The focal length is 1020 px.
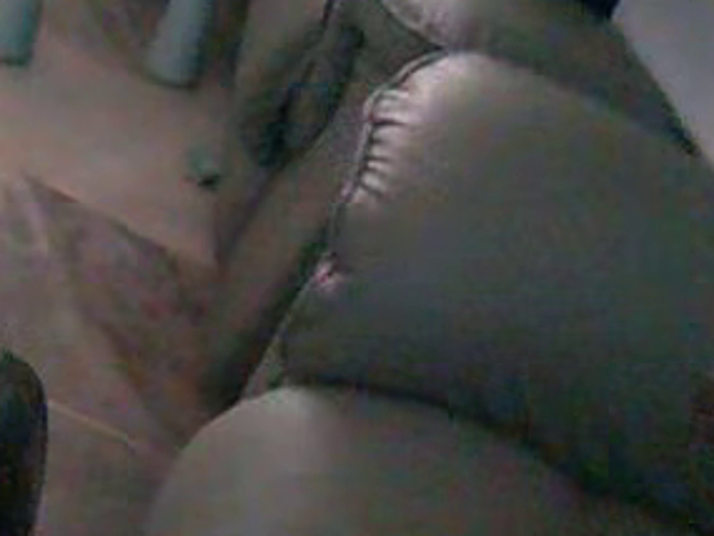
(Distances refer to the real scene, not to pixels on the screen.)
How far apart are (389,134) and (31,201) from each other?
75.4cm

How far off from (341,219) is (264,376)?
163 mm

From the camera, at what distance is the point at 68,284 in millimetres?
1216

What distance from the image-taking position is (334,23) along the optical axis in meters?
0.94

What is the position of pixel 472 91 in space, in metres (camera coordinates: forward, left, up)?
(0.698, -0.076, 0.119)

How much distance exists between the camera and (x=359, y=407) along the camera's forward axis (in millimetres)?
620

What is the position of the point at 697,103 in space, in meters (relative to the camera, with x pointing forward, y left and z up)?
(0.807, -0.260, 0.126)

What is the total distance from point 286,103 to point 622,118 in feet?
1.30

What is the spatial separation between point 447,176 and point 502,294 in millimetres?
81

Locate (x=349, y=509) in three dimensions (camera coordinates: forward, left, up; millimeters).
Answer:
(564, 5, -134)

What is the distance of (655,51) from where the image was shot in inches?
34.60

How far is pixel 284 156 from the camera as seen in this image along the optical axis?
1.07 m

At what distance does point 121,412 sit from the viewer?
1123mm

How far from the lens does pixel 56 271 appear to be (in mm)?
1220

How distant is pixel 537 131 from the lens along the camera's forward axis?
689mm

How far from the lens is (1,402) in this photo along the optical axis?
0.09 m

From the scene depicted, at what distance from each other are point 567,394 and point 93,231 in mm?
808
